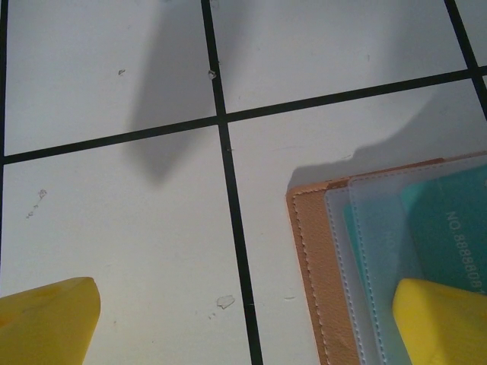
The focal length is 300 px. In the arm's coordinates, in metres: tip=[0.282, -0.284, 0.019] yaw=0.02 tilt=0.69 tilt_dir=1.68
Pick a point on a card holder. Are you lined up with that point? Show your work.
Card holder: pixel (311, 251)
Spot straight below the gripper: (249, 287)
Gap right in the image ≈ 0.021 m
Gap up in the image ≈ 0.013 m
Image right, in the arm's axes = (cos(yaw), sin(yaw)) = (cos(0.02), sin(0.02)) = (1.000, 0.020)
Image up, in the arm's axes = (-sin(yaw), cos(yaw)) = (-0.020, 1.000)
Move = gap right * image right + gap up * image up = 0.021 * (1.000, 0.020) + 0.013 * (-0.020, 1.000) = (0.021, 0.013) m
New position = tip + move = (0.282, -0.284) + (0.021, 0.013) = (0.303, -0.271) m
Distance to move = sqrt(0.021^2 + 0.013^2) = 0.025 m
Lined up (within 0.02 m)? 0.025 >= 0.02, so no
